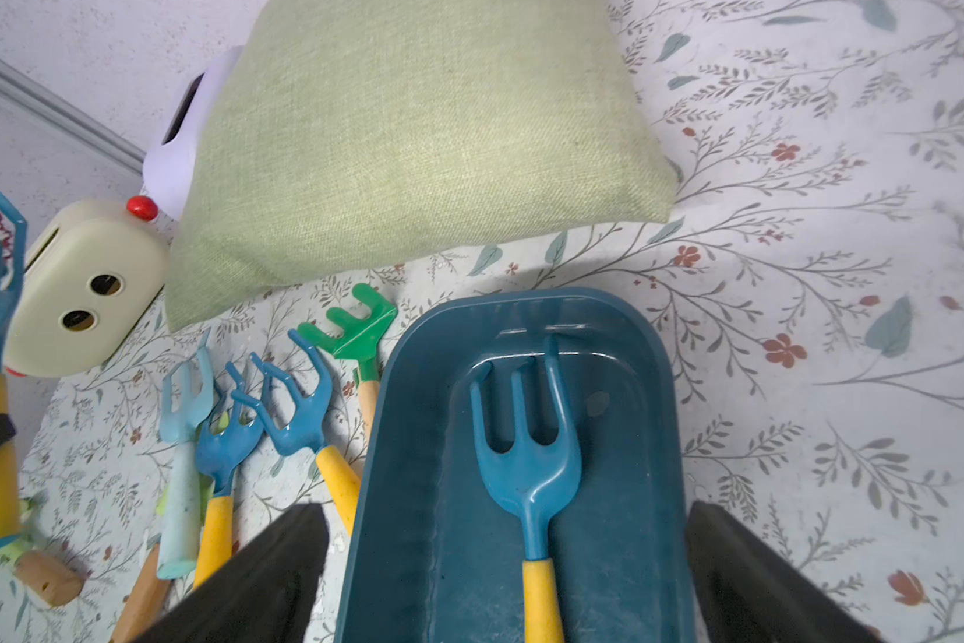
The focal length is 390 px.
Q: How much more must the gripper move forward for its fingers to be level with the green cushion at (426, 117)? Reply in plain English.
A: The axial distance from the jaws to the green cushion at (426, 117) is 0.192 meters.
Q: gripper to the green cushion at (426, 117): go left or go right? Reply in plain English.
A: In this image, the green cushion at (426, 117) sits on the gripper's left.
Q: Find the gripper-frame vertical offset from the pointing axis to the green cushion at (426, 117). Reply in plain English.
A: In the gripper's own frame, the vertical correction needed to align with the green cushion at (426, 117) is 0.078 meters up.
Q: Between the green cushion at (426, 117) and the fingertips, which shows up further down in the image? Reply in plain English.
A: In the image, the fingertips appear further down.
